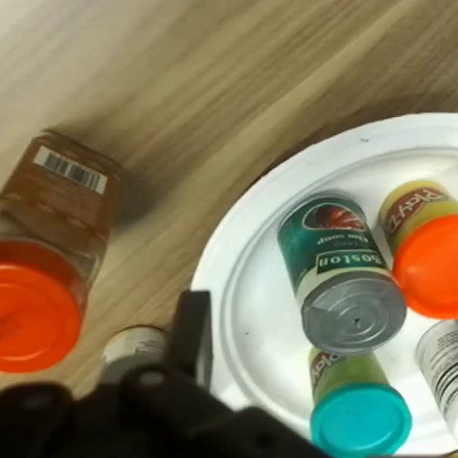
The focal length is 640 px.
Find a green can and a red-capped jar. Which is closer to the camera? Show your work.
Green can: pixel (344, 274), depth ≈ 26.2 cm
Red-capped jar: pixel (38, 248), depth ≈ 21.0 cm
Compare the depths: 21.0 < 26.2
Closer to the camera: red-capped jar
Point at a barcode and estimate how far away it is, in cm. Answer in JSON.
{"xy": [70, 170], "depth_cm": 26.5}
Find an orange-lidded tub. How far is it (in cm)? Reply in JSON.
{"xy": [442, 248], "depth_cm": 27.0}
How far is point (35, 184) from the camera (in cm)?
24.2
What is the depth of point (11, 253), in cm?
20.4
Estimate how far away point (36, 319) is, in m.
0.21
